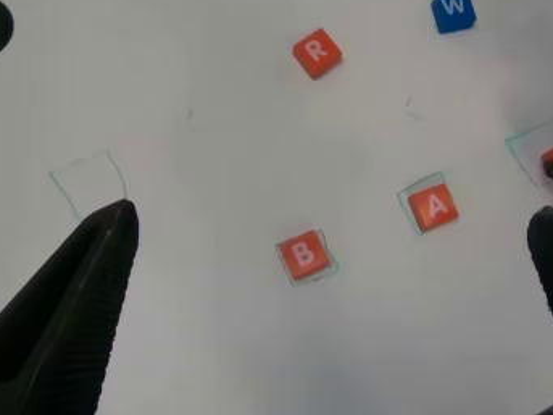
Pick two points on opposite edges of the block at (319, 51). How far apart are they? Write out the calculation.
Physical size ≈ 3.2 cm
Endpoints: (301, 65), (332, 42)
Size in pixels = sqrt((332 - 301)^2 + (65 - 42)^2) = 39 px
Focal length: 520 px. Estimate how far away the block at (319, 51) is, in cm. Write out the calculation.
Distance = focal length * physical size / size in pixels = 520 * 3.2 / 39 = 42.7 cm
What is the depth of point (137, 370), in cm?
39.6
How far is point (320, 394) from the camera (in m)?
0.400
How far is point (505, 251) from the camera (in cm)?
42.9
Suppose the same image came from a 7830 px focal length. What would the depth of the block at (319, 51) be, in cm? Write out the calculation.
Distance = focal length * physical size / size in pixels = 7830 * 3.2 / 39 = 642.5 cm
